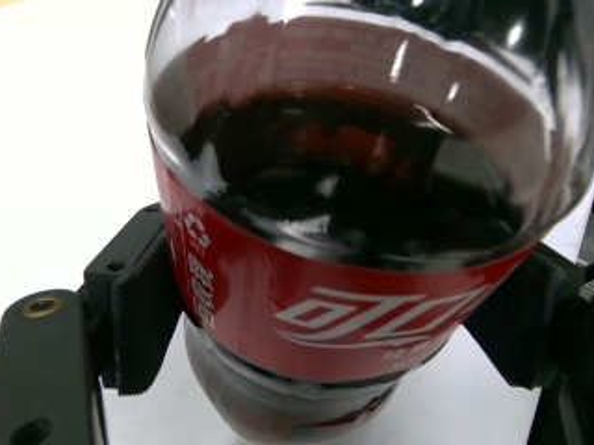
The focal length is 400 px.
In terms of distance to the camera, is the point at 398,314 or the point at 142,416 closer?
the point at 398,314

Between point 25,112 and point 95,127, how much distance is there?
52 millimetres

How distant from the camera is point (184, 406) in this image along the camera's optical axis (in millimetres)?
159

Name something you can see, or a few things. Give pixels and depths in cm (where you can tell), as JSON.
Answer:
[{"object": "cola bottle", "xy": [355, 186]}, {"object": "red label", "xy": [336, 297], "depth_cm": 5.8}]

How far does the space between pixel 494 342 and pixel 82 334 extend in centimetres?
8.3

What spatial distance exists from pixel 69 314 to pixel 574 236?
247 mm

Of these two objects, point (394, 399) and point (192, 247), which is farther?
point (394, 399)

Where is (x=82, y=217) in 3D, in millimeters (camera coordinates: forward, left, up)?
(216, 117, 3)

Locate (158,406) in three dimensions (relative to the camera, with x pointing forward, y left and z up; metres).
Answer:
(0.158, 0.055, -0.074)

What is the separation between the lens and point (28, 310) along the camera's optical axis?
0.222ft

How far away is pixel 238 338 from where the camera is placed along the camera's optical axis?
0.072 meters

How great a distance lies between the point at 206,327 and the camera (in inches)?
3.05

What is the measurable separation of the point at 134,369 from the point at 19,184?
205 millimetres

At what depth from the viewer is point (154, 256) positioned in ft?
0.265

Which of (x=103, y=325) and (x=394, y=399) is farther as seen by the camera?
(x=394, y=399)

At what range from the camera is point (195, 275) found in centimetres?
7.0

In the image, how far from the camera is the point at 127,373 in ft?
0.246

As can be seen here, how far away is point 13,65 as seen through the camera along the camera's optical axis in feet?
1.003
